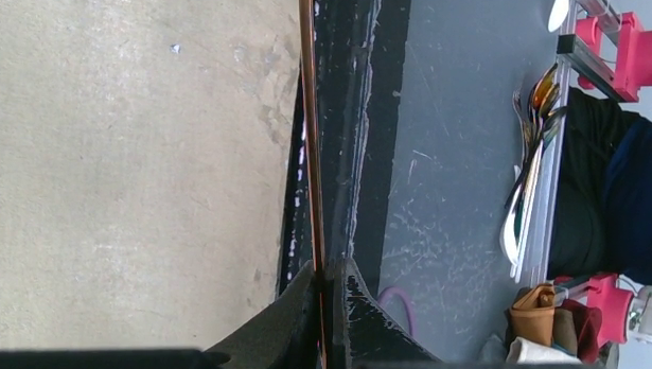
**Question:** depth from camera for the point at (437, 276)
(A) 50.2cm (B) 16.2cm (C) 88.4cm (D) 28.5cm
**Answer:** A

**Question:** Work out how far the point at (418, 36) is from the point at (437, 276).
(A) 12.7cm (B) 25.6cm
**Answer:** B

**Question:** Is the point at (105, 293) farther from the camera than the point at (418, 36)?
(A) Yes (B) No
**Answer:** B

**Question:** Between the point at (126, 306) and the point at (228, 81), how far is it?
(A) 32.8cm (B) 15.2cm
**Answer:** B

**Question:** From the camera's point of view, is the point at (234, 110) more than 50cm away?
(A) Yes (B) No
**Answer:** B

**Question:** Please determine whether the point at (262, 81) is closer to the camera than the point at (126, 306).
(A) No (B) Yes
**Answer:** A

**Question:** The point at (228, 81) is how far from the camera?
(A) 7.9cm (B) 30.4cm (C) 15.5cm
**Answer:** B

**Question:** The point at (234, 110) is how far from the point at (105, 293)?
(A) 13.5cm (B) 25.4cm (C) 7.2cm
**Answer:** A

